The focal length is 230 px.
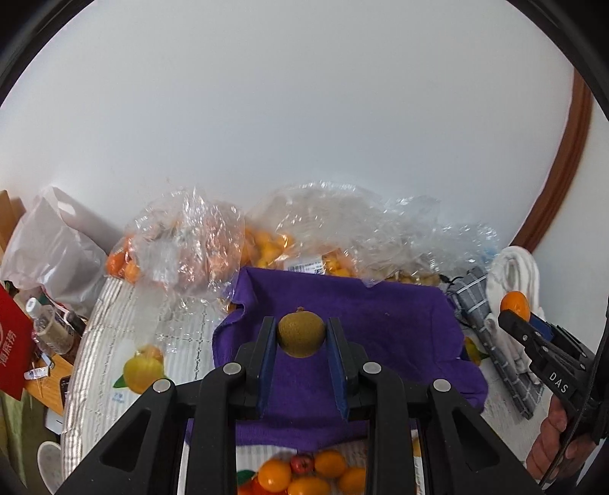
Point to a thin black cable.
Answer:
(555, 458)

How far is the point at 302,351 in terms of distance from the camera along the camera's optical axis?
11.2cm

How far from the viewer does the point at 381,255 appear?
1.146ft

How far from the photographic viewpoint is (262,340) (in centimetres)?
9.6

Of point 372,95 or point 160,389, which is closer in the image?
point 160,389

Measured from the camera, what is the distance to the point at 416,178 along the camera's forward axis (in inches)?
14.04

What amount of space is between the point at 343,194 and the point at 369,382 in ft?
0.986

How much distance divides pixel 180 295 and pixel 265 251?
0.138 metres

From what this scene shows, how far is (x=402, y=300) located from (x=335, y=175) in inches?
8.79

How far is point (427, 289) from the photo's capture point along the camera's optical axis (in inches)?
13.74

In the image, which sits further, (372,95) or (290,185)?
(290,185)

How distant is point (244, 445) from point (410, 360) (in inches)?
9.33

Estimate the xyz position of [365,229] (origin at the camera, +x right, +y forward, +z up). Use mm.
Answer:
(100, 354, 53)

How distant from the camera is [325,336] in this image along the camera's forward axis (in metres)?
0.118

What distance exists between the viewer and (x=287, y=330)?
0.112 metres

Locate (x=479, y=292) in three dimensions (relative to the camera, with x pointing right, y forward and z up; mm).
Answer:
(345, 358, -56)

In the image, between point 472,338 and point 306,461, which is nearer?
point 306,461

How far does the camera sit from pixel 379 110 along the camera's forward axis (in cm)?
27.5
